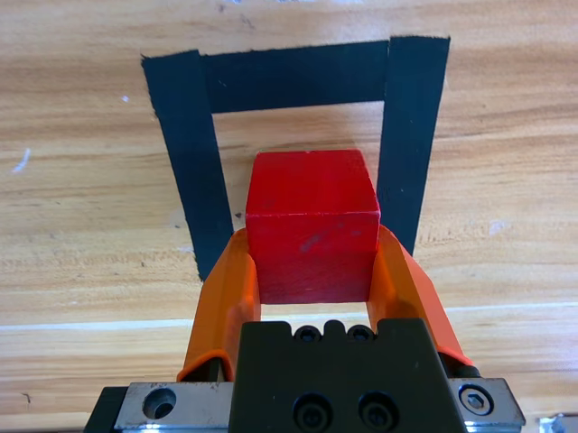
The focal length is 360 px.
1. Is it more than 0.2 meters from the camera to the red cube at 312,226? Reply YES or NO.
NO
2. Checking: how far is point 477,125 from my camera right now (m)? Leave out the unit.
0.131
3. Depth to point 410,38, please. Report lengths in m. Leave out the unit.
0.115
4. Determine the additional camera distance of point 116,182 over point 435,372. Report lengths in m. Leave out the unit.
0.079
5. Estimate how far from the lens point 116,79 is. Report lengths in m. Leave out the unit.
0.122
6. Need depth of point 14,57 from the camera. Report lengths in m. Leave out the unit.
0.118
